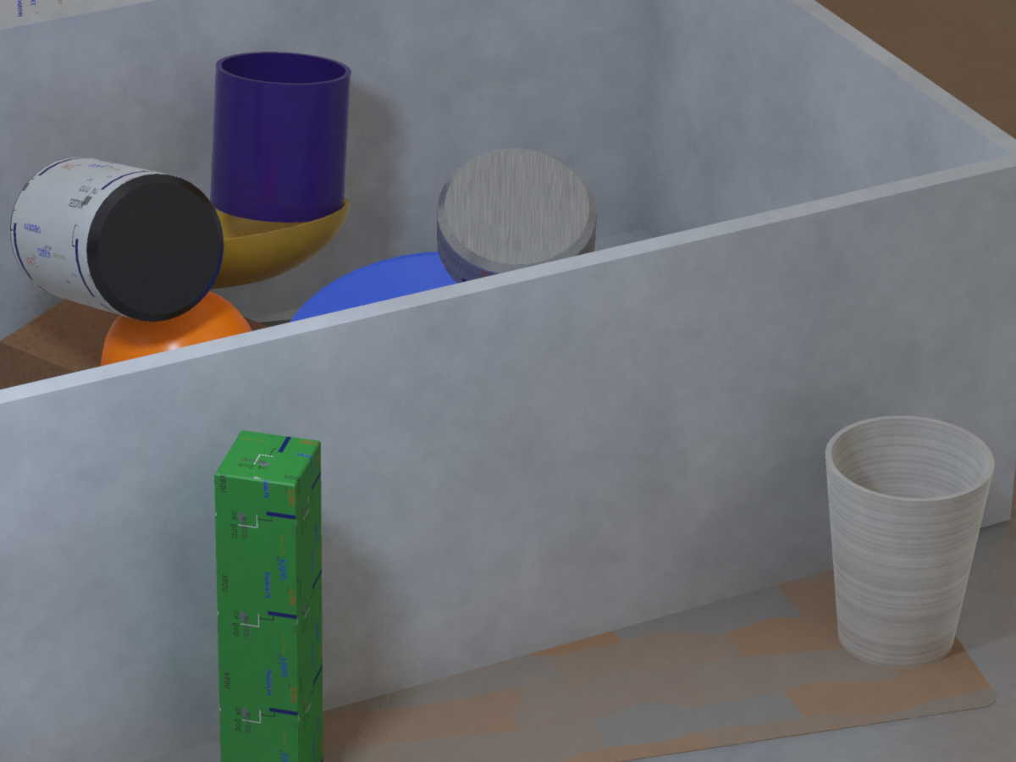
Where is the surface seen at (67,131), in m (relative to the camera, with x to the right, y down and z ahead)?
(-0.249, -0.141, 2.211)

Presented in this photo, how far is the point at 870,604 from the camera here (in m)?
2.001

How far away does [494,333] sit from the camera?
75.57 inches

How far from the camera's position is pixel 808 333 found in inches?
79.44

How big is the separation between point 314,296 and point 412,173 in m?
0.237

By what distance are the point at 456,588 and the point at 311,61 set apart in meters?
0.363

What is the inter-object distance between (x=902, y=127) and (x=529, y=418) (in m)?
0.316

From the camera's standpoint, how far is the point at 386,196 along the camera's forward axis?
233.6 centimetres

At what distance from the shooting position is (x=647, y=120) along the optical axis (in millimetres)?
2402

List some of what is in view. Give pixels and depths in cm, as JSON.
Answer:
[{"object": "mug", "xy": [279, 136], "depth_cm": 213.4}, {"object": "cup", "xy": [903, 533], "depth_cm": 196.8}]

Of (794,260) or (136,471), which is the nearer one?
(136,471)

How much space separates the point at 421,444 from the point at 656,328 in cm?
13.6

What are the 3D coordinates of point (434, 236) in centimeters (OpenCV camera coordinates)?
(-4.4, -8.7, 236.7)

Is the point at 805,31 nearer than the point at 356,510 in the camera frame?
No

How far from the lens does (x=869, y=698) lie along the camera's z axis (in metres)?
1.994

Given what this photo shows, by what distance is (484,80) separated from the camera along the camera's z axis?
233.3 centimetres

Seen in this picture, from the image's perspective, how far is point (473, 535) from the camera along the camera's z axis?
1971mm
